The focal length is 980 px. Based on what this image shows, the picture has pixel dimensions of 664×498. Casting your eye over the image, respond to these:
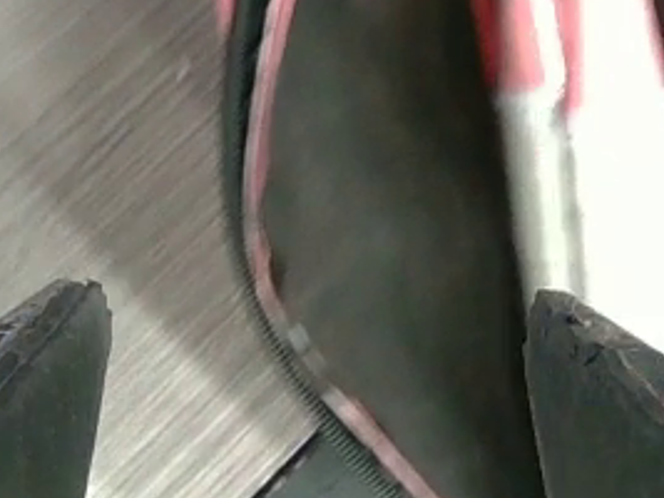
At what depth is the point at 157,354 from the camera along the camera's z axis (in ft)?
1.064

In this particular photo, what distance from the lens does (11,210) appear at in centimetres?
29.9

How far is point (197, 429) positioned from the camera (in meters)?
0.334

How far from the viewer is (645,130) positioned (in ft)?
0.654

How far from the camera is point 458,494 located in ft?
0.760

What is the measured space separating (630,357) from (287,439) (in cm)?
24.8

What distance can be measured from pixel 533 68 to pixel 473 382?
0.254ft

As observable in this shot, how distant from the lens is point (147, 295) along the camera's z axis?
0.320m

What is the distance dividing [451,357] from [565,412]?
0.105 m

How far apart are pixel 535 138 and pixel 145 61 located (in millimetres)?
151

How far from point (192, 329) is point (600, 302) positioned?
156mm

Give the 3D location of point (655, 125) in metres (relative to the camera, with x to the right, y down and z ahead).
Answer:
(0.067, -0.026, 0.200)

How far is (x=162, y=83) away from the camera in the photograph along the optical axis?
0.315 metres

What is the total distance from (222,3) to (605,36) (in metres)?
0.161

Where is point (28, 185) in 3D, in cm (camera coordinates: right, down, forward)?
(-9.3, -2.0, 30.0)

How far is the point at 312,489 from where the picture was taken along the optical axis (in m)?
0.354

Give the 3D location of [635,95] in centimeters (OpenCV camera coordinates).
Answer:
(6.1, -3.1, 19.6)

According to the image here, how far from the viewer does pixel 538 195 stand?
0.700 ft
